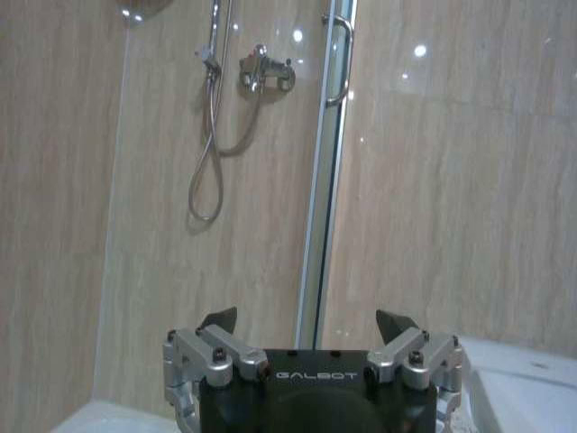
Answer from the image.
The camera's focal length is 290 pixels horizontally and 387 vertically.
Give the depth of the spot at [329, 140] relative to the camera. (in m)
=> ~0.685 metres.
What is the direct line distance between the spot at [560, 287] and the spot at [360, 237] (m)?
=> ~0.698 metres.
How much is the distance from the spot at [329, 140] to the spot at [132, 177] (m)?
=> ~0.840 metres.
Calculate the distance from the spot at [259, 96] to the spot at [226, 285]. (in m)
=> ~0.548 metres.
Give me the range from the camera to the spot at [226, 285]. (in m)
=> ~1.108 metres.
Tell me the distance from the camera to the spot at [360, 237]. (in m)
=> ~1.079 metres.
